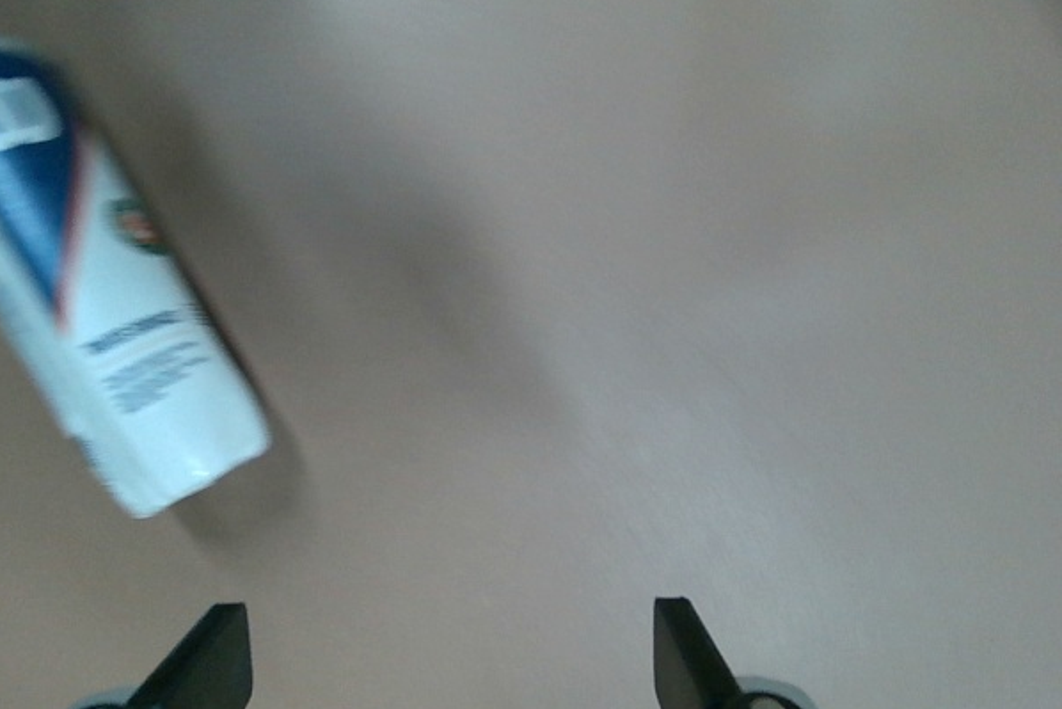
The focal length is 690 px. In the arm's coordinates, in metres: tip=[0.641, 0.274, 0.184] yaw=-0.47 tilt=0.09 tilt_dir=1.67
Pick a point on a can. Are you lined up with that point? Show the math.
Can: pixel (38, 210)
Spot straight below the gripper: (491, 460)
Gap right in the picture ≈ -0.177 m
Gap up in the picture ≈ 0.118 m
Picture right, in the arm's axes = (cos(yaw), sin(yaw)) = (cos(-0.47), sin(-0.47)) = (0.892, -0.453)
Picture up, in the arm's axes = (-sin(yaw), cos(yaw)) = (0.453, 0.892)
Move = gap right × picture right + gap up × picture up = -0.177 × (0.892, -0.453) + 0.118 × (0.453, 0.892) = (-0.104, 0.185) m
Goal = tip + move = (0.641, 0.274) + (-0.104, 0.185) = (0.537, 0.459) m
Length of the move = √((-0.104)² + 0.185²) = 0.212 m
Lined up (within 0.02 m)? 0.212 ≥ 0.02, so no
